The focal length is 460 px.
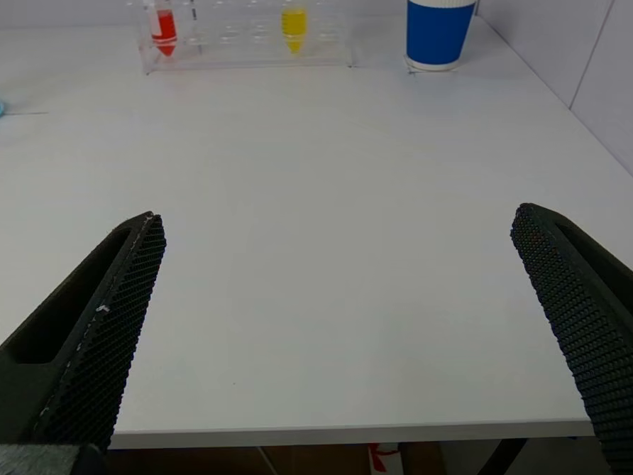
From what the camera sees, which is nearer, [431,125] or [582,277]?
[582,277]

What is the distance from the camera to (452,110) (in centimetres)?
43.9

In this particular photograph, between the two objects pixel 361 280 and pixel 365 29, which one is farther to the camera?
pixel 365 29

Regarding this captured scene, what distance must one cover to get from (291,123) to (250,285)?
197 mm

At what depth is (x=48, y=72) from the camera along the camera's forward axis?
20.46 inches

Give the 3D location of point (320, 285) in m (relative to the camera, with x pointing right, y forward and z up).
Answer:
(0.002, 0.278, -0.029)

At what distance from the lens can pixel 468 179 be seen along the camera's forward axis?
14.05 inches

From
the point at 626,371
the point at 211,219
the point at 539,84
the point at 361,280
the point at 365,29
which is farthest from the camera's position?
the point at 365,29

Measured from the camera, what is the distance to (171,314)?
10.30 inches

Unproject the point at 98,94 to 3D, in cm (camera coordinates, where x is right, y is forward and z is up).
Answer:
(-22.8, 47.6, 15.0)

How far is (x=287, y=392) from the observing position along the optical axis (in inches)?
8.90

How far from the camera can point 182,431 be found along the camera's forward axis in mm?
212

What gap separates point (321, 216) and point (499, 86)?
27.5 centimetres

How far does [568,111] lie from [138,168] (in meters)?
0.39

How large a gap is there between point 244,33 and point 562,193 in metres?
0.39

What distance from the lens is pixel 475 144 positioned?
0.40m

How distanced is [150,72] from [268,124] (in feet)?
0.61

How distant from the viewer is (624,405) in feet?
0.27

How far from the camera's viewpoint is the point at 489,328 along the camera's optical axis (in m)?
0.26

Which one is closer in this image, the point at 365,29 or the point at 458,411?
the point at 458,411

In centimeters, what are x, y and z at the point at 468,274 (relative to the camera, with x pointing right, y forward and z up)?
(9.3, 28.5, -2.3)

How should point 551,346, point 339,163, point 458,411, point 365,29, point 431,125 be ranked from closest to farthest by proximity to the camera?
point 458,411
point 551,346
point 339,163
point 431,125
point 365,29

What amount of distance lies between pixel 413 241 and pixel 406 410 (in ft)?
0.39
